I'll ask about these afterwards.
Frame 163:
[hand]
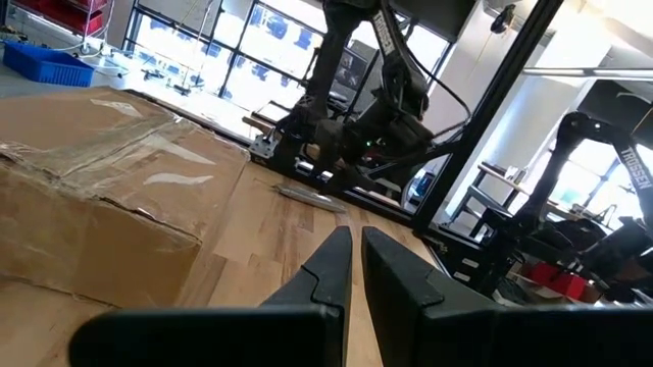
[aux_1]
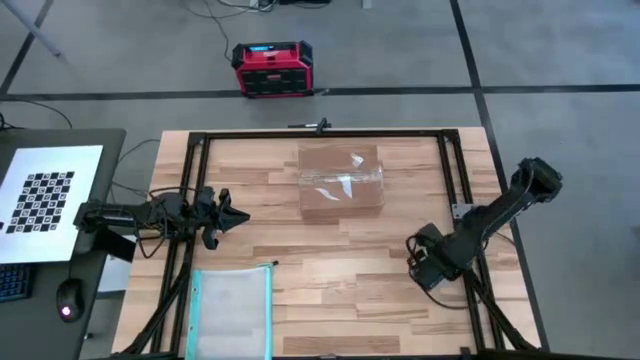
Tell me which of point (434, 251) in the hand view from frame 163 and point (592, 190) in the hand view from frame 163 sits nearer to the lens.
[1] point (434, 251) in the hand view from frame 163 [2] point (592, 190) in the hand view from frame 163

[1]

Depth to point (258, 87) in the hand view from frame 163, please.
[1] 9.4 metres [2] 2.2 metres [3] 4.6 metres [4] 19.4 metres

[3]

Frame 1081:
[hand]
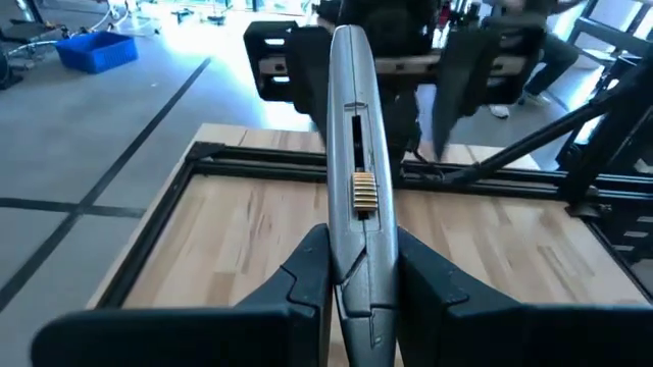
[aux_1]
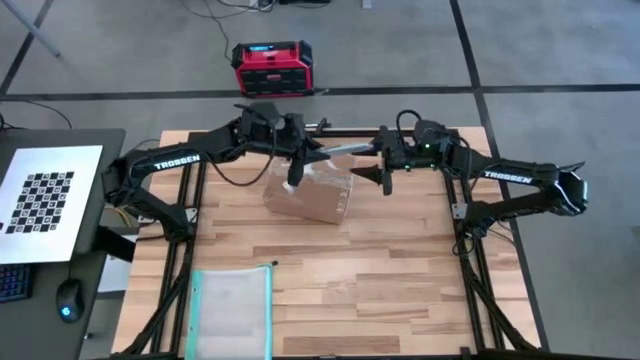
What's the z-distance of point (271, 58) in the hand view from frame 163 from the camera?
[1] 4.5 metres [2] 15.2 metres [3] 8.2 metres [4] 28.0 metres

[1]

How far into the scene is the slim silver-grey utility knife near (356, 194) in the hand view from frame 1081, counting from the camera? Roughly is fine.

0.1 metres

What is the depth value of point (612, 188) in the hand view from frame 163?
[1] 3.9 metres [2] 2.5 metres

[1]

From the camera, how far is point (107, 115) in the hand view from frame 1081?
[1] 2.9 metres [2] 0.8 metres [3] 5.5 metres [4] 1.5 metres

[1]

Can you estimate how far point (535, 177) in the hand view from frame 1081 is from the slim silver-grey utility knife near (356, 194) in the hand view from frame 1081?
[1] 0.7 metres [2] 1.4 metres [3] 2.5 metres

[1]

